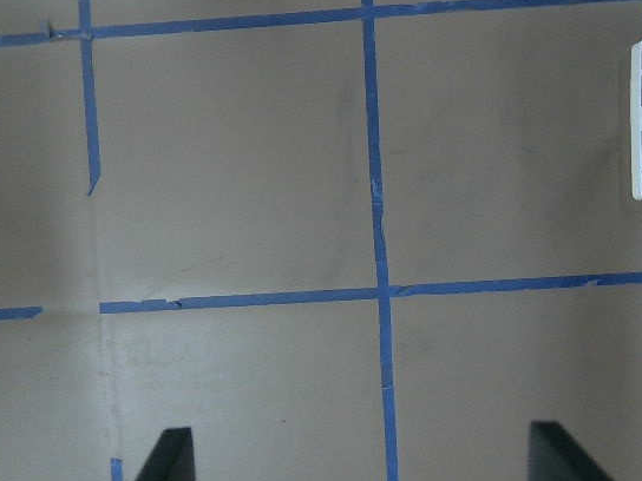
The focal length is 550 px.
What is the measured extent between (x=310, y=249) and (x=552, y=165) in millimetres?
219

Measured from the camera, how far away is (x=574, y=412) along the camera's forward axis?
1.583ft

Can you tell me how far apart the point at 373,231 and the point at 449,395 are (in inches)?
6.26

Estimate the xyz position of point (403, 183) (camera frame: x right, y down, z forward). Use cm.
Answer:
(7.1, -4.9, 47.5)

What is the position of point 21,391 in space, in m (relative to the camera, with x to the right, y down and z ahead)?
(-0.270, 0.137, 0.492)

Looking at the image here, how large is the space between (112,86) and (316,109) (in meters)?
0.179

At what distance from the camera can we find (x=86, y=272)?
19.08 inches

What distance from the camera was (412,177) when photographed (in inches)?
18.66

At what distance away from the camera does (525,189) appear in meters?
0.472

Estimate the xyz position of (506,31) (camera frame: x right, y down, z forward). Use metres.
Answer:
(0.157, -0.177, 0.465)

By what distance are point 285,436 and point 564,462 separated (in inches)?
15.59

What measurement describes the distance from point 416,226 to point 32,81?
1.173ft

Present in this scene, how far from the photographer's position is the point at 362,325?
48.2 centimetres

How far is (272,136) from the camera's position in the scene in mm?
475

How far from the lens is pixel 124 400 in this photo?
49.1 centimetres

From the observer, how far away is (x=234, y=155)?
18.75 inches

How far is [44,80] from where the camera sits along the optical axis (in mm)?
476

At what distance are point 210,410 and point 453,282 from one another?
0.243 m
